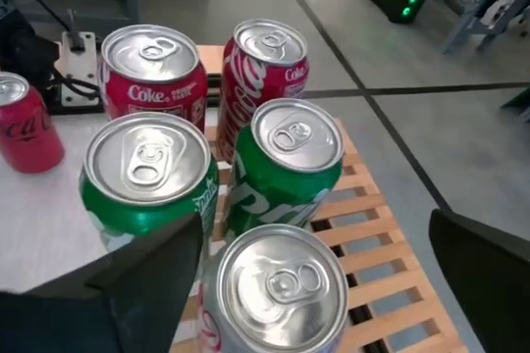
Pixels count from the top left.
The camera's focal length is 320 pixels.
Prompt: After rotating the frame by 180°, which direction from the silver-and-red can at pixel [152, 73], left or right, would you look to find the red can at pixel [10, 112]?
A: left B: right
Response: B

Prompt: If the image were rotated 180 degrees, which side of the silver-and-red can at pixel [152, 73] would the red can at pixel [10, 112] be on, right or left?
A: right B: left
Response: A

